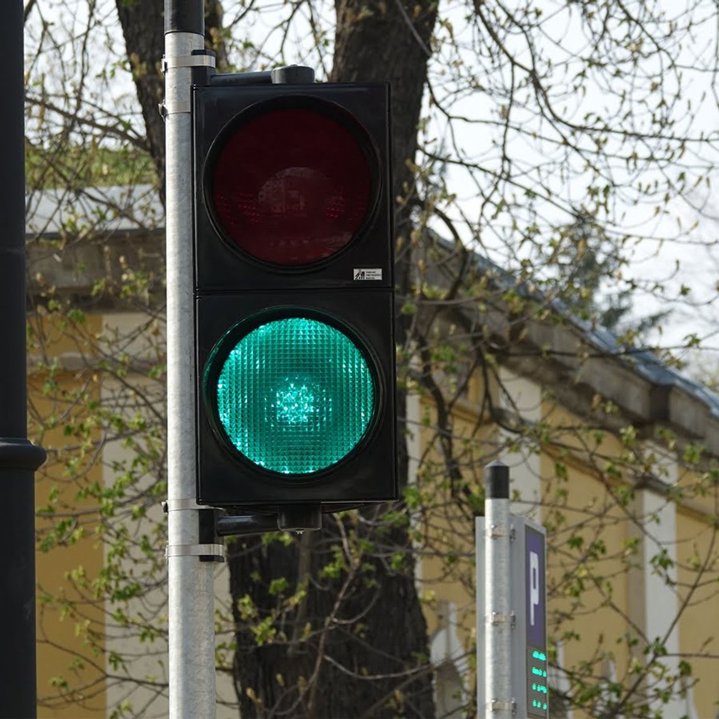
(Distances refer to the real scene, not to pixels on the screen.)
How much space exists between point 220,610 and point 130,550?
2944mm

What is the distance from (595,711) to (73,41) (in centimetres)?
513

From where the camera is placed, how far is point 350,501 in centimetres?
647

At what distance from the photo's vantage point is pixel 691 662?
111 feet

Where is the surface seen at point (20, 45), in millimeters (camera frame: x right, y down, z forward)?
(-715, -663, 7250)

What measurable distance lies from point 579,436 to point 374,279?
14.6 m

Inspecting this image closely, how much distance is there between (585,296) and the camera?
20000 mm

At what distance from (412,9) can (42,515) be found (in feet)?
14.1

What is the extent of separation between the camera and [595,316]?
19750 millimetres

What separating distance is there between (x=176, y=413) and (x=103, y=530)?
11862 millimetres

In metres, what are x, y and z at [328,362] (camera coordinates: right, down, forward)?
(-0.06, 0.01, 6.55)

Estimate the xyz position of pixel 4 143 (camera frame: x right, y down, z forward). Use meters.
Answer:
(-0.73, -0.44, 7.02)

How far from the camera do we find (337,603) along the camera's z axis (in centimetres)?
1812

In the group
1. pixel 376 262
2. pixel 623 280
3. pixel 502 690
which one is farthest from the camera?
pixel 623 280

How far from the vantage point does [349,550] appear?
727 inches

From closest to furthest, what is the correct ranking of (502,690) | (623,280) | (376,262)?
(376,262), (502,690), (623,280)

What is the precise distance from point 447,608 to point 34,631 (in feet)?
62.2

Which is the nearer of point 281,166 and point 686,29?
point 281,166

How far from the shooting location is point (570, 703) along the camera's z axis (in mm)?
19031

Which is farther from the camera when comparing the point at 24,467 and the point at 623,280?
the point at 623,280

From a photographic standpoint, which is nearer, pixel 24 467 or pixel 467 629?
pixel 24 467

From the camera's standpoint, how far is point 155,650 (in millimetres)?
23047

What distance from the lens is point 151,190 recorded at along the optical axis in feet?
68.0
